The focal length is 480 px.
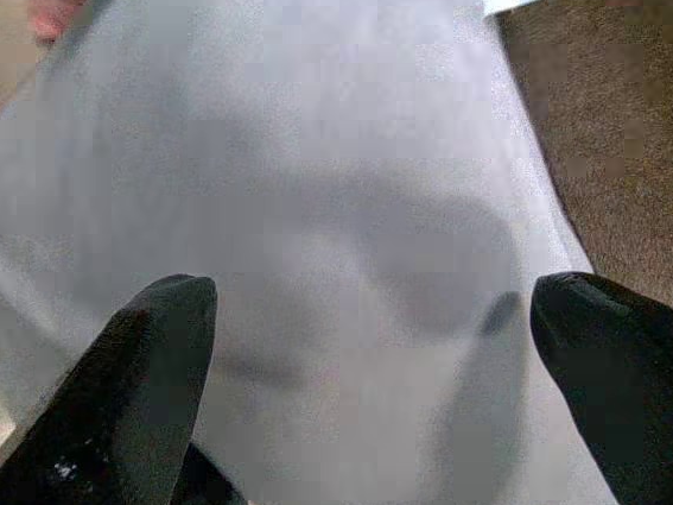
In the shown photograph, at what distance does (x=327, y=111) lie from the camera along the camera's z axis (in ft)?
0.391

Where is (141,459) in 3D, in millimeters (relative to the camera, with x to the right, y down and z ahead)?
(-28, 30, 68)

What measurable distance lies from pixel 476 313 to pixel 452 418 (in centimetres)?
2.7

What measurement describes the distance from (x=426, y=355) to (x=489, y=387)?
1.7cm

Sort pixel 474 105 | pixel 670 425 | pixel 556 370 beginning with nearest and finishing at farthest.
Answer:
pixel 670 425 → pixel 556 370 → pixel 474 105

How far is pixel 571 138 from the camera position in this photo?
0.139 metres

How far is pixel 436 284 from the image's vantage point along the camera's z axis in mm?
116

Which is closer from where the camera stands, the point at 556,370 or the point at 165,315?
the point at 165,315

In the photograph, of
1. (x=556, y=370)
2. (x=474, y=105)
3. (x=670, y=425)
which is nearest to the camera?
(x=670, y=425)

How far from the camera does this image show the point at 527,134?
0.134 m

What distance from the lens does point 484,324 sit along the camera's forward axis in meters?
0.117

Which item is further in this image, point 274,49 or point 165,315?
point 274,49

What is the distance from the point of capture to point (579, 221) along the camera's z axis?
0.140 metres

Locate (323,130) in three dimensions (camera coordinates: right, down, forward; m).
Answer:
(-0.003, -0.030, 0.119)

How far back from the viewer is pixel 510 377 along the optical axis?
116 millimetres

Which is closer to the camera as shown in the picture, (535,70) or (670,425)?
(670,425)

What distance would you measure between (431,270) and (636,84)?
89 mm

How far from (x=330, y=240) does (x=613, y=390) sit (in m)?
0.066

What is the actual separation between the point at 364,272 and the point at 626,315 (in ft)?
0.186

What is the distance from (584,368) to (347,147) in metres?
0.070

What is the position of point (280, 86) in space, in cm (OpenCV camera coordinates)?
(-1.4, -4.3, 12.3)

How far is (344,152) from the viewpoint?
11.7 cm

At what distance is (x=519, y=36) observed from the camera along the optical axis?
135 millimetres
